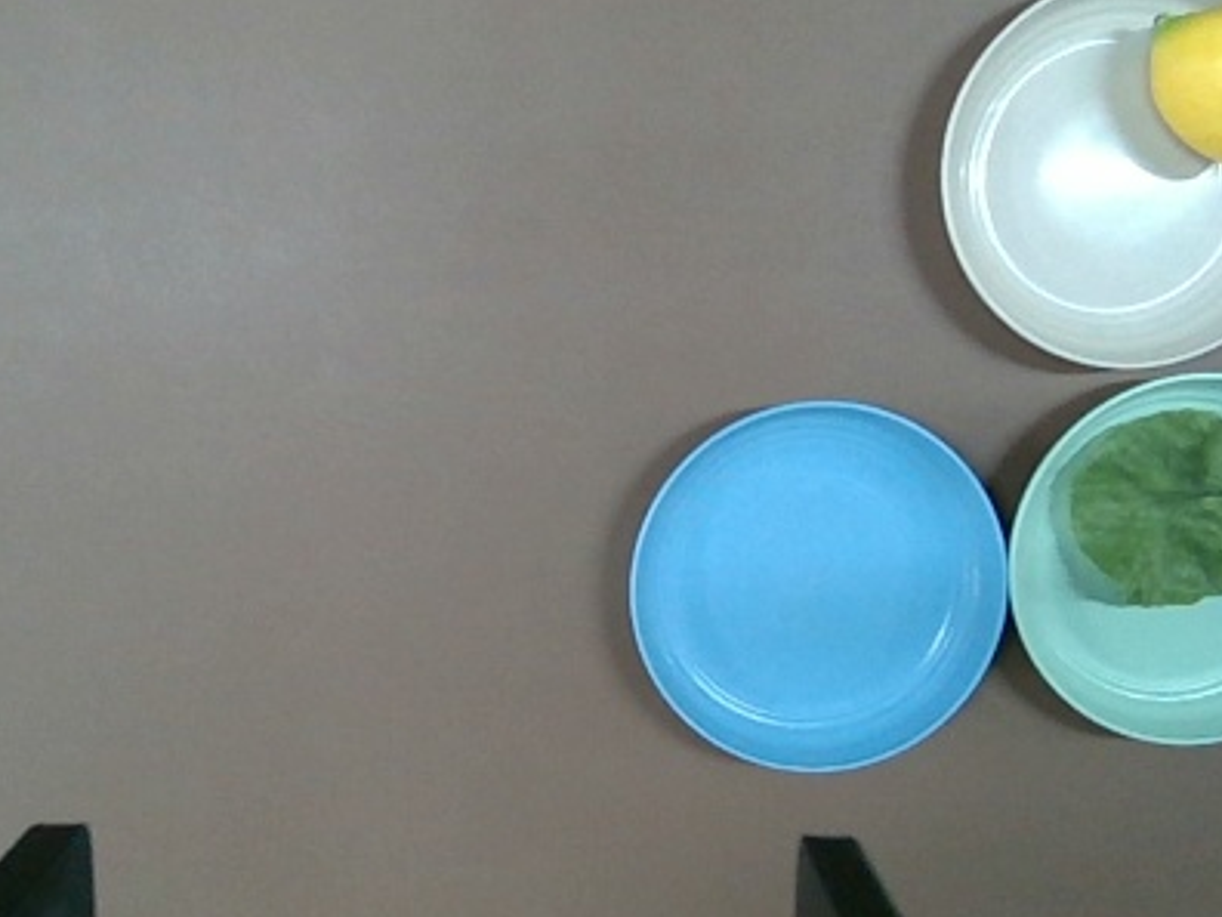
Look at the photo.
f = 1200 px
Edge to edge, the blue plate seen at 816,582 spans 19.4 centimeters.
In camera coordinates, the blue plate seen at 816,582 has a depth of 64.1 centimeters.
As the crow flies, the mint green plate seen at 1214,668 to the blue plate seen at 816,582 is 22.1 centimeters.
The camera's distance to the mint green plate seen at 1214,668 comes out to 64.1 centimeters.
